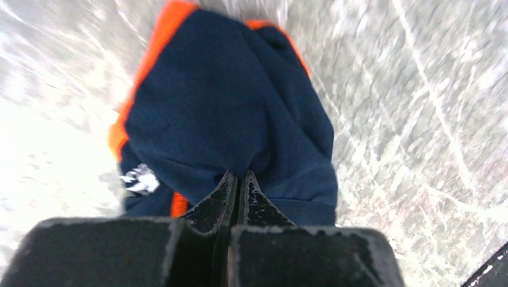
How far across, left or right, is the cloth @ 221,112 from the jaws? 0.013 m left
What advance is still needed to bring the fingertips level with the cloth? 0.030 m
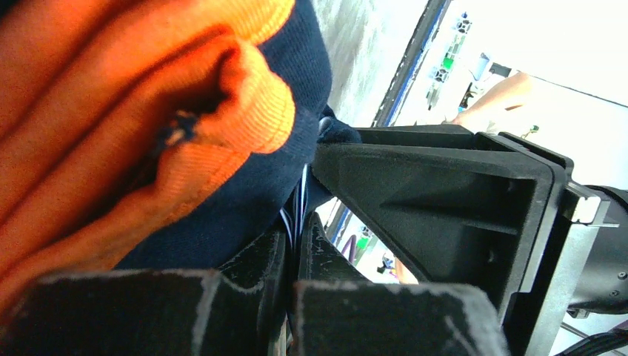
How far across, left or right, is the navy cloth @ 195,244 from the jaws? 0.023 m left
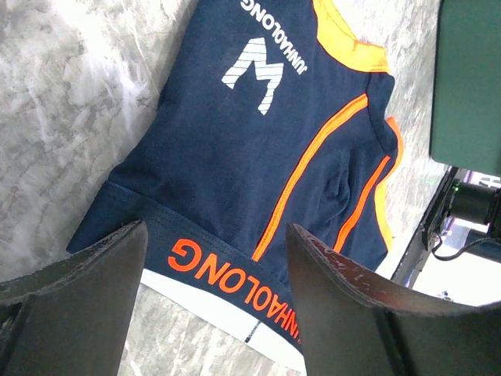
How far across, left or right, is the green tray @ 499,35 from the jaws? 0.265 m right
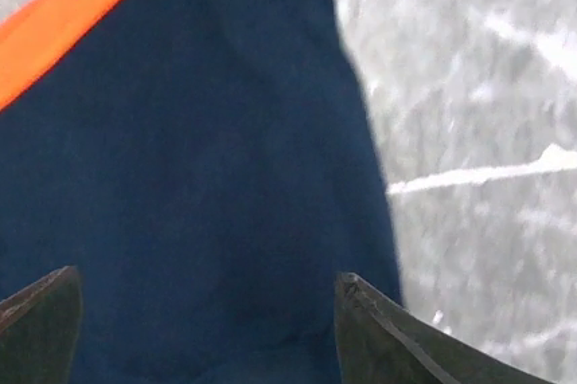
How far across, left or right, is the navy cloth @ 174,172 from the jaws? 0.016 m left
